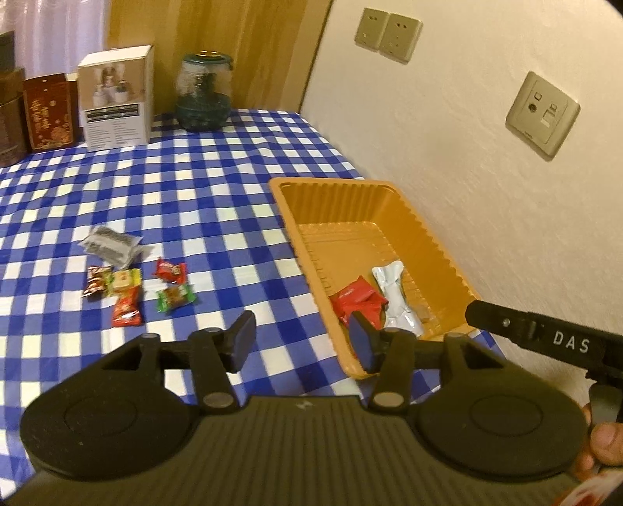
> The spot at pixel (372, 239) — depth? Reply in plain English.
I'd estimate 45.0 centimeters.
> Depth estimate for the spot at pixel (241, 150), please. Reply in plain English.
I'd estimate 55.2 centimeters.
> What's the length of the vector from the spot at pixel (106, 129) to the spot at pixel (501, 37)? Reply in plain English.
68.8 centimeters or so.
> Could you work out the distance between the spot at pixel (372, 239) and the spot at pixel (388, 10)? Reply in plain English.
roughly 46.0 centimeters
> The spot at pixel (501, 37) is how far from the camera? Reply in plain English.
Depth: 25.5 centimeters.
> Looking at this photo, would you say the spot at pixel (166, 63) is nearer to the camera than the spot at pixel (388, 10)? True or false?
False.
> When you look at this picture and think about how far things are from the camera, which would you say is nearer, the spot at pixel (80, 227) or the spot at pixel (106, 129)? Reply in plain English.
The spot at pixel (80, 227) is in front.
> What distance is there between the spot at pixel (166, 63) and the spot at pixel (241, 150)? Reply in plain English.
About 29.0 centimeters.
